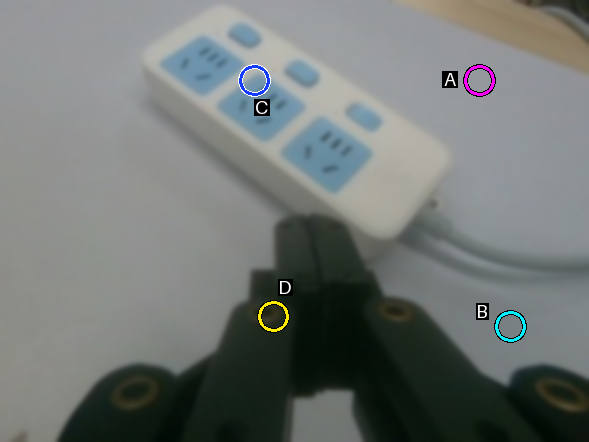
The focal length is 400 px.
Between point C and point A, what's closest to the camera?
Point C.

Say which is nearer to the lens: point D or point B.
Point D.

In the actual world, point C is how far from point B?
17.8 cm.

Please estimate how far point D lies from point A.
26.7 cm.

